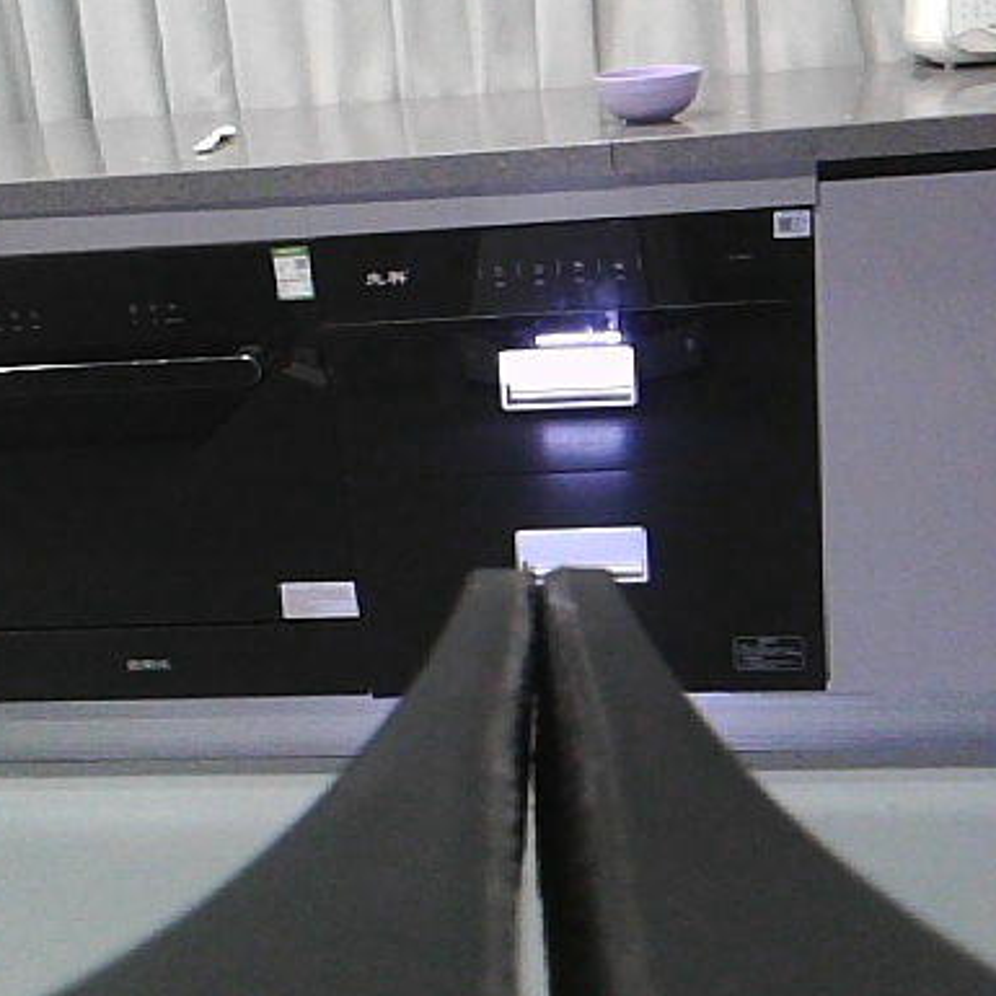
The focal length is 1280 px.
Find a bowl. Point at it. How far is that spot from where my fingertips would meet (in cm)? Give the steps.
Where the fingertips would meet: pixel (538, 661), depth: about 12.0 cm
Bowl: pixel (650, 91), depth: about 148.7 cm
Forward = object depth - fingertip depth = 148.7 - 12.0 = 136.7 cm
Right of the fingertips: about 13.1 cm
Down from the fingertips: about -32.3 cm
Total distance = sqrt(forward^2 + right^2 + down^2) = sqrt(136.7^2 + 13.1^2 + (-32.3)^2) = 141.1 cm
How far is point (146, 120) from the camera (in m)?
2.038
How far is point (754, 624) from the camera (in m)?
1.603
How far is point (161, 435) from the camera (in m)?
1.607
